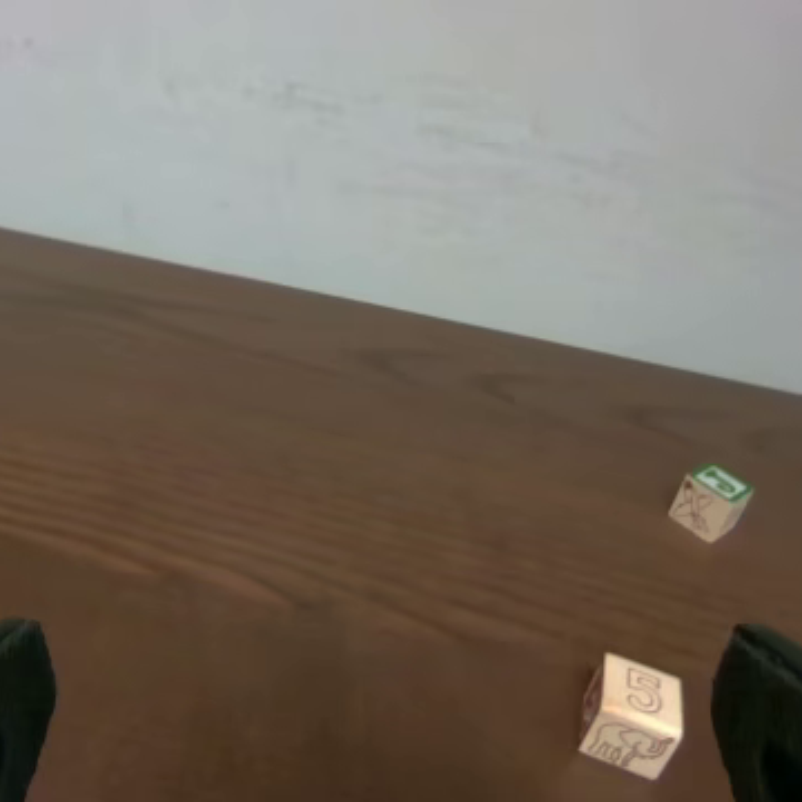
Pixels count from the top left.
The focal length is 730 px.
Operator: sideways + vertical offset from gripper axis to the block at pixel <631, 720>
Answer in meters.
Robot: 0.094 to the right and 0.150 down
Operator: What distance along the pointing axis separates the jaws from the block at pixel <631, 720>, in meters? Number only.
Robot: 0.116
